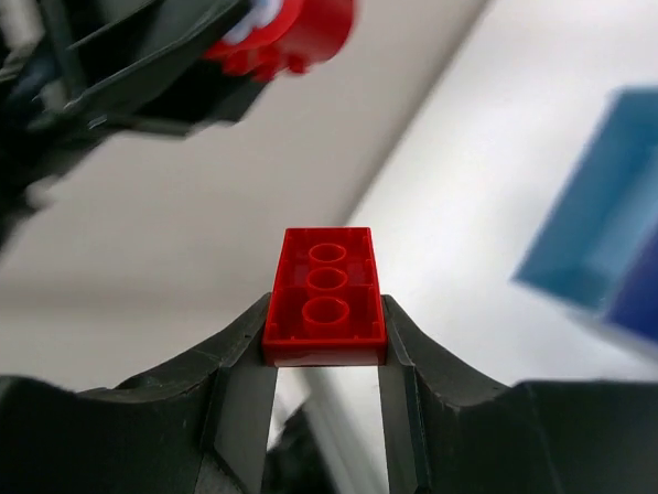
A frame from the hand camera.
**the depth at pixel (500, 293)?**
16.0 in

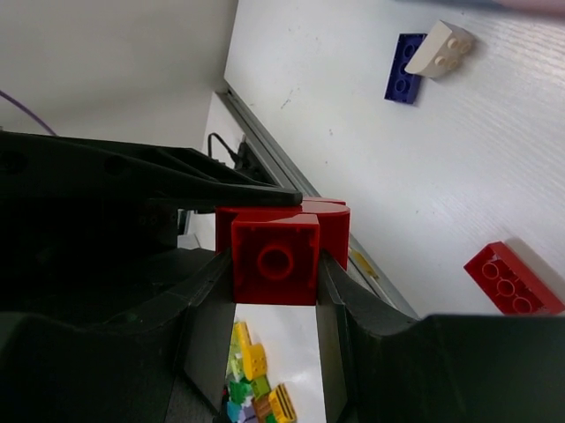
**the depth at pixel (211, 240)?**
34.6 in

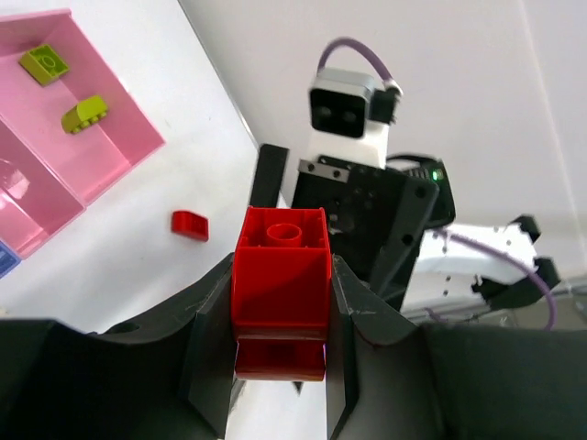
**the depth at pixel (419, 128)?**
29.5 in

